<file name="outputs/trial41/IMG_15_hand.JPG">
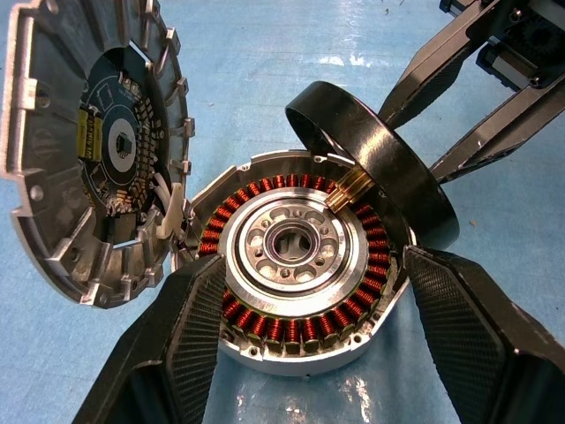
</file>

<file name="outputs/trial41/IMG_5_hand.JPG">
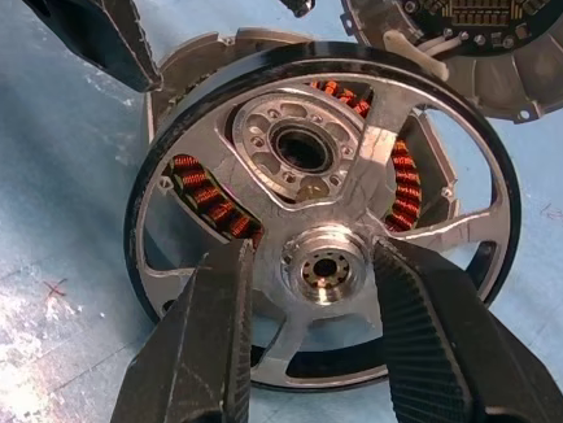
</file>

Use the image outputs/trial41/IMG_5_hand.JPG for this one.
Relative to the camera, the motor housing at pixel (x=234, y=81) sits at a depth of 3.9 inches.
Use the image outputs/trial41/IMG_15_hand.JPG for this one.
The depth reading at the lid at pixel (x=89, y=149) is 3.2 inches.
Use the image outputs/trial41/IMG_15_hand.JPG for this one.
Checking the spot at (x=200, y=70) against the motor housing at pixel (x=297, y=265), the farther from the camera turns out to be the spot at (x=200, y=70).
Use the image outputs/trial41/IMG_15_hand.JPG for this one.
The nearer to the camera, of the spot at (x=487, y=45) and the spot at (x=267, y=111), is the spot at (x=487, y=45).
